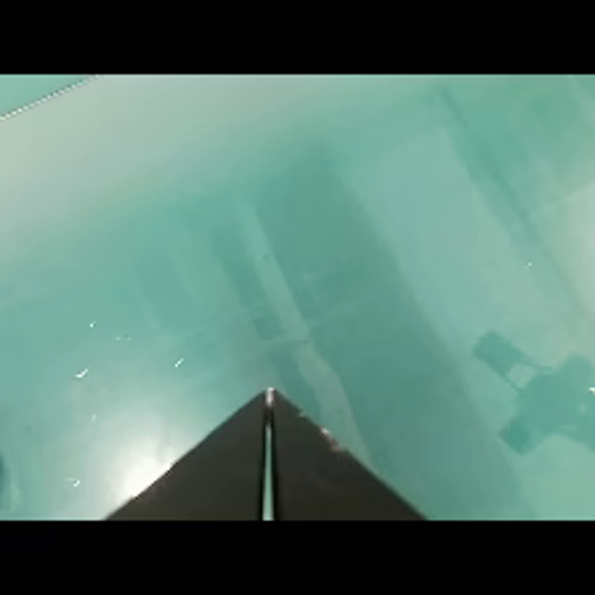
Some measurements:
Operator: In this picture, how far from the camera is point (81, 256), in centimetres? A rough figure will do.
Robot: 53
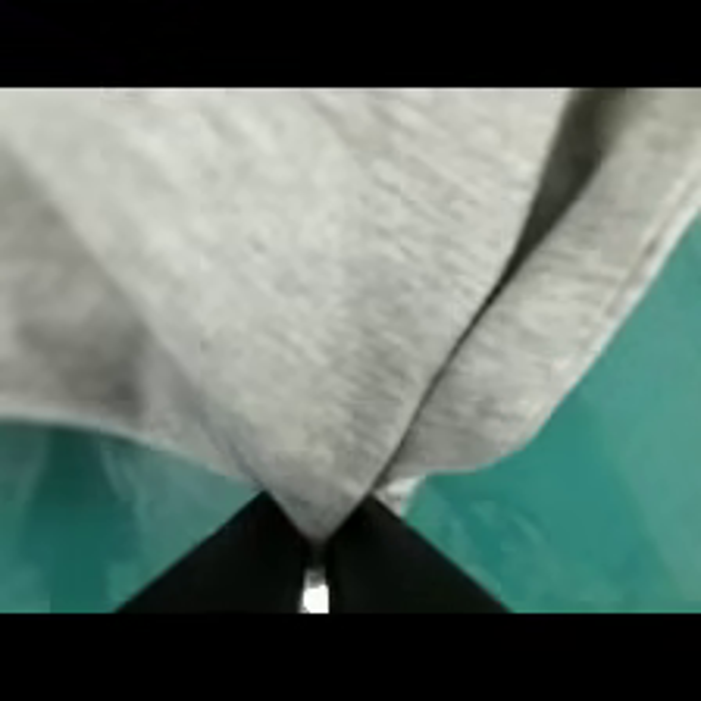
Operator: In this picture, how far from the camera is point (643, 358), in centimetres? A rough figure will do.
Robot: 20
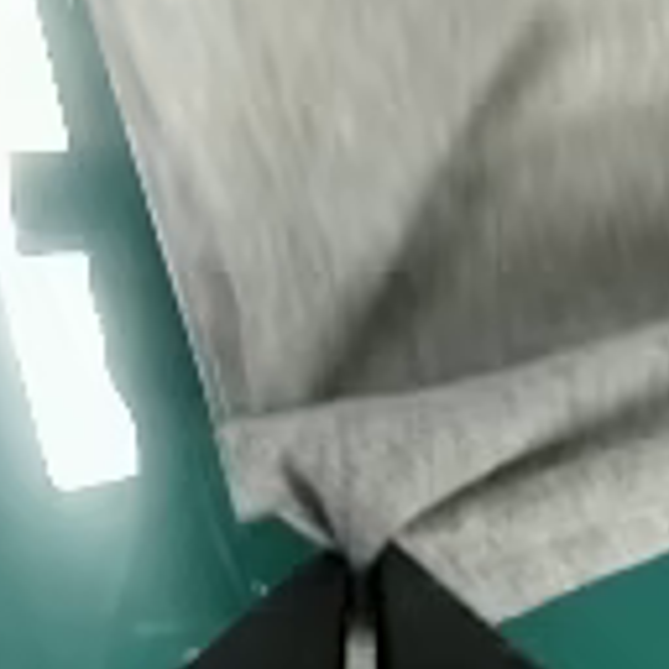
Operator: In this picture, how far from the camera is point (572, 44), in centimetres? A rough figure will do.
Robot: 25
